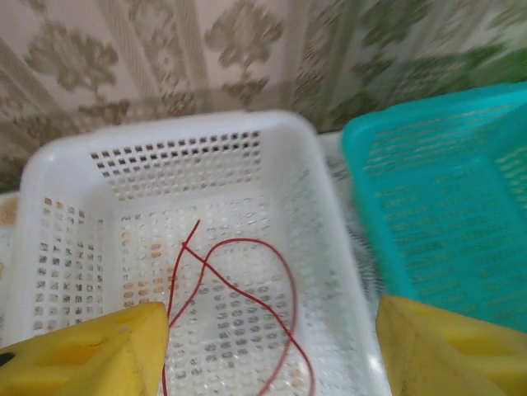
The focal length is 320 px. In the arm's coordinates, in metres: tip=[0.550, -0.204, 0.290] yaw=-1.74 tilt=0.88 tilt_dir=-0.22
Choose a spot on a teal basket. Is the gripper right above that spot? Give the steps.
Teal basket: pixel (438, 164)
Spot straight below the gripper: (255, 335)
Gap right in the picture ≈ 0.233 m
Gap up in the picture ≈ 0.198 m
Picture right, in the arm's axes = (cos(yaw), sin(yaw)) = (cos(-1.74), sin(-1.74)) = (-0.168, -0.986)
Picture up, in the arm's axes = (-sin(yaw), cos(yaw)) = (0.986, -0.168)
Move = gap right · picture right + gap up · picture up = 0.233 · (-0.168, -0.986) + 0.198 · (0.986, -0.168) = (0.156, -0.263) m
New position = tip + move = (0.550, -0.204) + (0.156, -0.263) = (0.706, -0.467) m
Distance to move = √(0.156² + (-0.263)²) = 0.306 m
Lined up (within 0.02 m)? 0.306 ≥ 0.02, so no
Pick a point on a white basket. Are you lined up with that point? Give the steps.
White basket: pixel (112, 200)
Spot straight below the gripper: (255, 335)
Gap right in the picture ≈ -0.153 m
Gap up in the picture ≈ 0.132 m
Picture right, in the arm's axes = (cos(yaw), sin(yaw)) = (cos(-1.74), sin(-1.74)) = (-0.168, -0.986)
Picture up, in the arm's axes = (-sin(yaw), cos(yaw)) = (0.986, -0.168)
Move = gap right · picture right + gap up · picture up = -0.153 · (-0.168, -0.986) + 0.132 · (0.986, -0.168) = (0.156, 0.129) m
New position = tip + move = (0.550, -0.204) + (0.156, 0.129) = (0.706, -0.075) m
Distance to move = √(0.156² + 0.129²) = 0.202 m
Lined up (within 0.02 m)? 0.202 ≥ 0.02, so no
